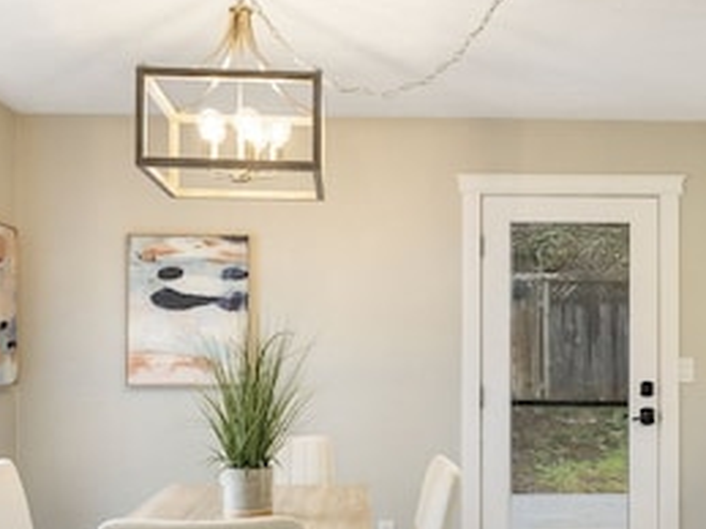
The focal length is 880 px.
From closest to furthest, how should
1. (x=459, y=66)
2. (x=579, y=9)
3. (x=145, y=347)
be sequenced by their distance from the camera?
1. (x=579, y=9)
2. (x=459, y=66)
3. (x=145, y=347)

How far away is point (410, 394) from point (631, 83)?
1724 mm

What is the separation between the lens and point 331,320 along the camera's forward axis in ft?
14.0

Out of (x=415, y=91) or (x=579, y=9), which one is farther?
(x=415, y=91)

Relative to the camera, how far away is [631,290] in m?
4.25

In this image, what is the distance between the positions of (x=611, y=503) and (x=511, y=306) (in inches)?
42.8

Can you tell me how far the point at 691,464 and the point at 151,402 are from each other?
2.65 metres

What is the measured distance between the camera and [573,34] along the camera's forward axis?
126 inches

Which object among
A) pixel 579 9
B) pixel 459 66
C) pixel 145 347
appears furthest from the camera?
pixel 145 347

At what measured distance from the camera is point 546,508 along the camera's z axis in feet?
13.6

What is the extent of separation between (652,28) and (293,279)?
1992mm

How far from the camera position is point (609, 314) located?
424 centimetres

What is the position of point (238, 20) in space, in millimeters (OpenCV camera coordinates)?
(-312, -671, 2546)

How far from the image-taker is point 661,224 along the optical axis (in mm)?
4269

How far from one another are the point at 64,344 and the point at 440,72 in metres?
2.19

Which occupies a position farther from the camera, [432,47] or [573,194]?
[573,194]

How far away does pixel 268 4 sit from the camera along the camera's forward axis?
117 inches

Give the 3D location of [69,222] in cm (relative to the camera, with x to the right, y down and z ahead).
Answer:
(-135, -19, 433)

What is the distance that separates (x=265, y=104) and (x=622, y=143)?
5.72 feet

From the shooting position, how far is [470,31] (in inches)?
125

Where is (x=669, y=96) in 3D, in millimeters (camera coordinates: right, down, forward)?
(1420, -740, 3931)

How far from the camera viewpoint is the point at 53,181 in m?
4.37

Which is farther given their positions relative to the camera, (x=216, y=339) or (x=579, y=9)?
(x=216, y=339)
